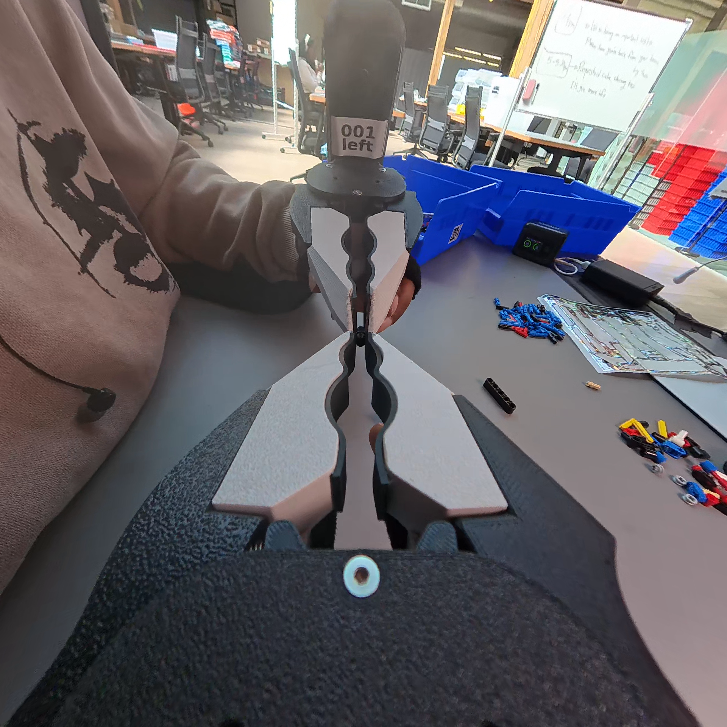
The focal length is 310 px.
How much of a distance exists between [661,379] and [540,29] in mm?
5817

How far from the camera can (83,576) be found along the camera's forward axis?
15.2cm

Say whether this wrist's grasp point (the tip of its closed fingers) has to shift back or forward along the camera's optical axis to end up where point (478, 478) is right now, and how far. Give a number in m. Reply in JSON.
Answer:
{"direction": "back", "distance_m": 0.083}

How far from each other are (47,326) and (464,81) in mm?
5164

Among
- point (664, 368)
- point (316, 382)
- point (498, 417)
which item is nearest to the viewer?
point (316, 382)

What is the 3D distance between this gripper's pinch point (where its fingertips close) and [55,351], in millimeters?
167

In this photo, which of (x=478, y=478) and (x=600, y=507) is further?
(x=600, y=507)

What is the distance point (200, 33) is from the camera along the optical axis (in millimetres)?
4626

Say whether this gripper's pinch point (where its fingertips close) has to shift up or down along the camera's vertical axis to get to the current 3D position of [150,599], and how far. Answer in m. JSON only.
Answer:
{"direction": "down", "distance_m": 0.053}

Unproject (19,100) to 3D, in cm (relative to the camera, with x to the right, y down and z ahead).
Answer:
(-20.4, -15.6, 18.1)

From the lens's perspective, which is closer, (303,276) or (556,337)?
(303,276)

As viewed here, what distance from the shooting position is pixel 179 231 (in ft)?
1.06

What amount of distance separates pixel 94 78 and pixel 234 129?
19.478 feet

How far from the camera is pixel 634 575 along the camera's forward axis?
0.19 m

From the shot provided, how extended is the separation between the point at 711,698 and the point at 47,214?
44.4 centimetres

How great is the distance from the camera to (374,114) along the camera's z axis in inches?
7.97

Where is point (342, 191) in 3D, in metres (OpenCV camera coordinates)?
(-0.015, -0.117, 0.208)

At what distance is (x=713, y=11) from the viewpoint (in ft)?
11.66

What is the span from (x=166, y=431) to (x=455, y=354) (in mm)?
272

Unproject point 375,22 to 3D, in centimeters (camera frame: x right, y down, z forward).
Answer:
(0.6, -18.1, 16.2)

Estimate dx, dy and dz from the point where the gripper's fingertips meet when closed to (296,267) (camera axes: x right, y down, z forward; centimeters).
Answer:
(-7.0, -8.6, 16.7)

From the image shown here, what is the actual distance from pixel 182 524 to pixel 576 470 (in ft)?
0.92

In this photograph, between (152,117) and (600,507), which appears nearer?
(600,507)

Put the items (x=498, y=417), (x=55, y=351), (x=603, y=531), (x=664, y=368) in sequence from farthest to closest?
1. (x=664, y=368)
2. (x=498, y=417)
3. (x=603, y=531)
4. (x=55, y=351)

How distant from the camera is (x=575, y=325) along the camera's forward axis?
1.330 feet

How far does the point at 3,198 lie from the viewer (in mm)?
158

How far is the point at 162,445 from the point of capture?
8.16 inches
